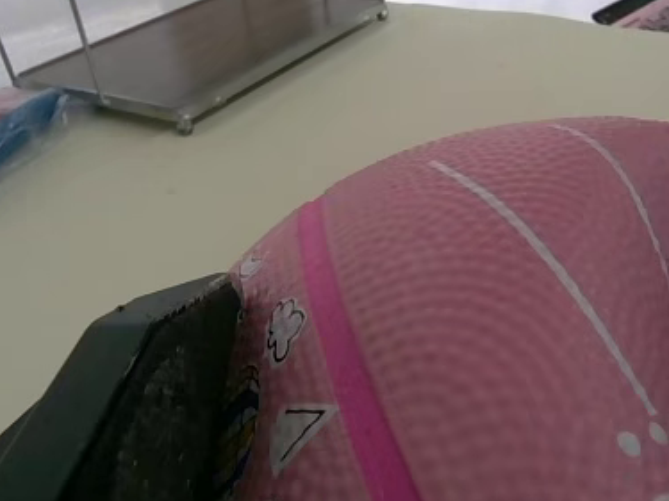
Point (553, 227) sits 86 millimetres from the camera.
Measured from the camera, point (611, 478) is 64 millimetres away.
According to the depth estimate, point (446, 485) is 67 millimetres from the camera.
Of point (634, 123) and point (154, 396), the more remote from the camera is point (634, 123).
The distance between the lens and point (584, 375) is 71 millimetres.
